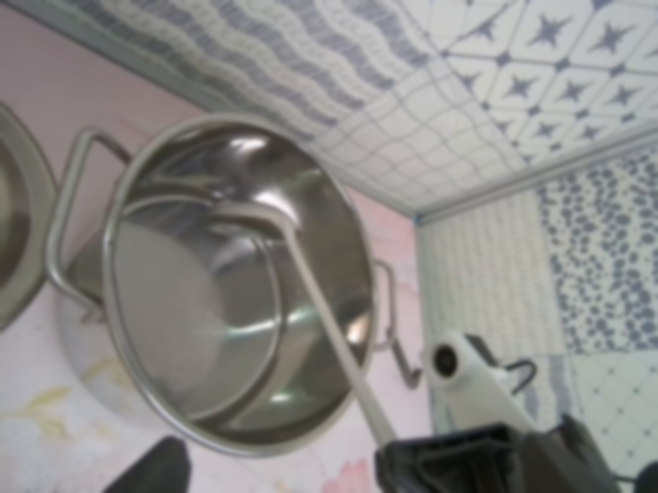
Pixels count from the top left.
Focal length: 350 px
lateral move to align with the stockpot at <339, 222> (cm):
left by 1.7
